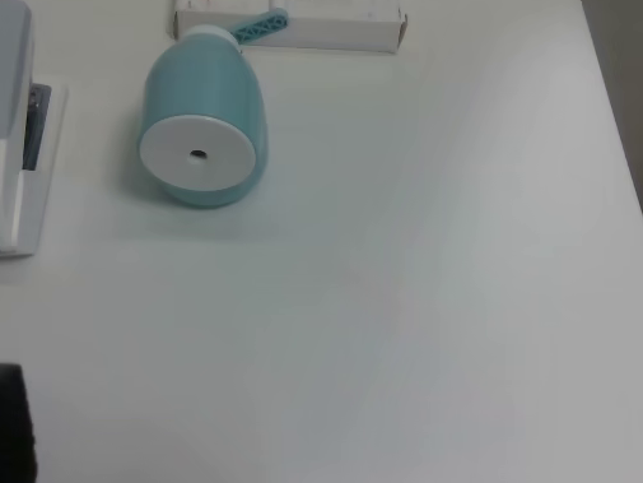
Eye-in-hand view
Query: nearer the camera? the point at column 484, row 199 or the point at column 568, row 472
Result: The point at column 568, row 472.
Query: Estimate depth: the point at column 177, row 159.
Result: 40.8 cm.
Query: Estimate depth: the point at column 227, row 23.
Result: 51.6 cm.
